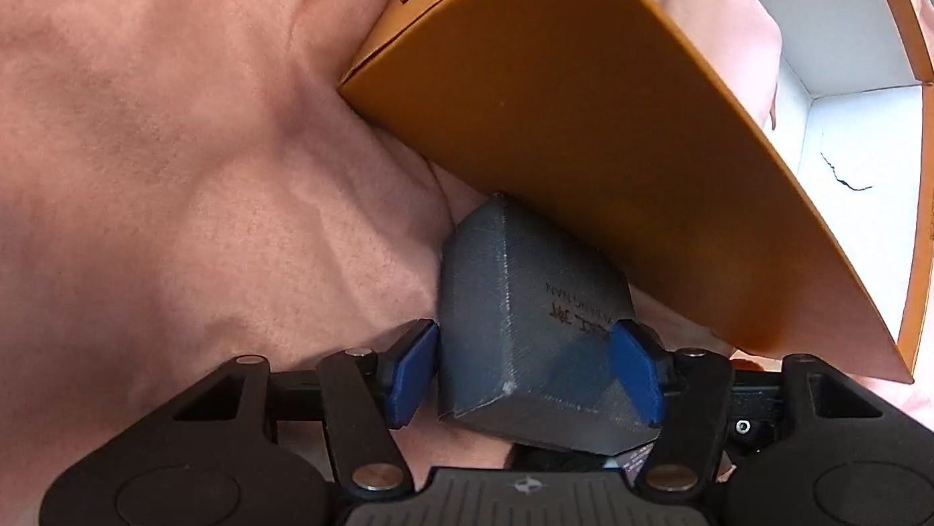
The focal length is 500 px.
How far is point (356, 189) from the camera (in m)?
0.144
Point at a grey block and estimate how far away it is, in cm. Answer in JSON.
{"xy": [530, 301], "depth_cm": 13.4}
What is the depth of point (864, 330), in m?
0.159
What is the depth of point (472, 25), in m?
0.086
